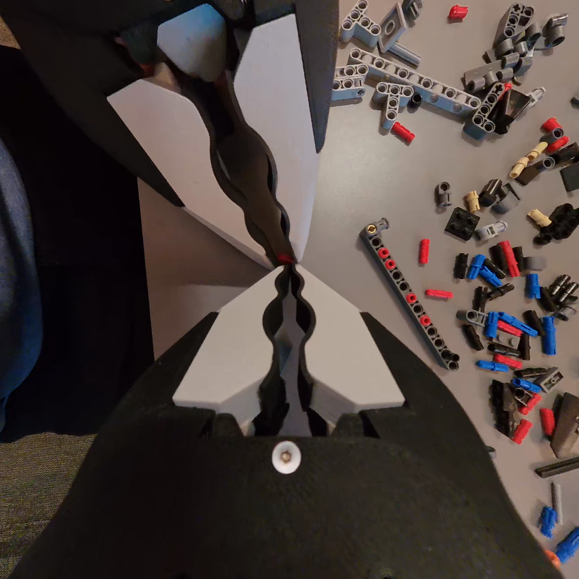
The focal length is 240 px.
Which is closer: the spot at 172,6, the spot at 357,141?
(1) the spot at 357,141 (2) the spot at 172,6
2
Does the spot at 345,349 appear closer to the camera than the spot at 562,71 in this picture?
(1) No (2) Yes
2
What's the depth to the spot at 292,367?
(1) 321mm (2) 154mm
2
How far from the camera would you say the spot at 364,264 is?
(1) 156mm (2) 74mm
1
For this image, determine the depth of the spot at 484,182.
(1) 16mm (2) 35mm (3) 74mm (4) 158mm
4
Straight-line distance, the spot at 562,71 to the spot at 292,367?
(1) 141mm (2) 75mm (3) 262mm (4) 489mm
3
